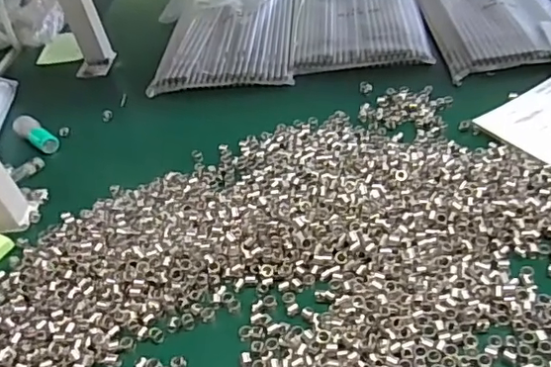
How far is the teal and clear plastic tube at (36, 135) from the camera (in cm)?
63.5
